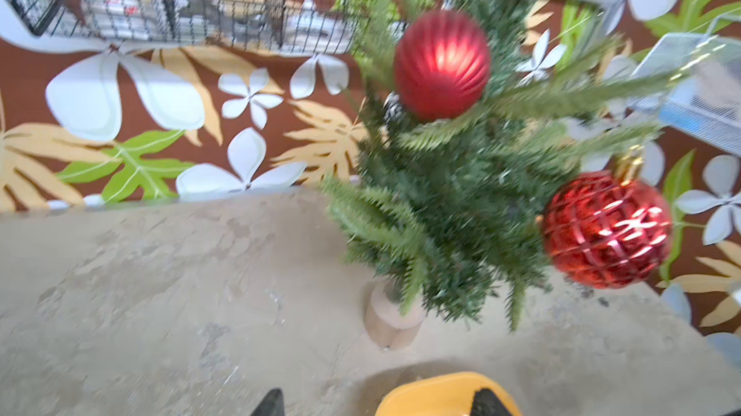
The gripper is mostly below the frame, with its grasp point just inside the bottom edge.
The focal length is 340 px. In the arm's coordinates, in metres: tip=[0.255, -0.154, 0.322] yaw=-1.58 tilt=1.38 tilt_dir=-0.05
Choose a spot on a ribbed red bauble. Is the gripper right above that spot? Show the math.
Ribbed red bauble: at (441, 66)
Going straight down, the gripper lands: below the picture
Offset right in the picture ≈ 0.024 m
Offset up in the picture ≈ 0.145 m
Picture right, in the arm's axes = (cos(yaw), sin(yaw)) = (cos(-1.58), sin(-1.58)) = (-0.009, -1.000)
Picture up, in the arm's axes = (-sin(yaw), cos(yaw)) = (1.000, -0.009)
Move = offset right × picture right + offset up × picture up = 0.024 × (-0.009, -1.000) + 0.145 × (1.000, -0.009) = (0.145, -0.025) m
Goal = tip + move = (0.255, -0.154) + (0.145, -0.025) = (0.400, -0.179) m
Length of the move = √(0.145² + (-0.025)²) = 0.147 m
Lined up (within 0.02 m)? 0.147 ≥ 0.02, so no
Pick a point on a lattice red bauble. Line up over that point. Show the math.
Lattice red bauble: at (606, 230)
Going straight down, the gripper lands: below the picture
Offset right in the picture ≈ 0.102 m
Offset up in the picture ≈ 0.075 m
Picture right, in the arm's axes = (cos(yaw), sin(yaw)) = (cos(-1.58), sin(-1.58)) = (-0.009, -1.000)
Picture up, in the arm's axes = (-sin(yaw), cos(yaw)) = (1.000, -0.009)
Move = offset right × picture right + offset up × picture up = 0.102 × (-0.009, -1.000) + 0.075 × (1.000, -0.009) = (0.074, -0.103) m
Goal = tip + move = (0.255, -0.154) + (0.074, -0.103) = (0.329, -0.257) m
Length of the move = √(0.074² + (-0.103)²) = 0.127 m
Lined up before moving (within 0.02 m)? 0.127 ≥ 0.02, so no
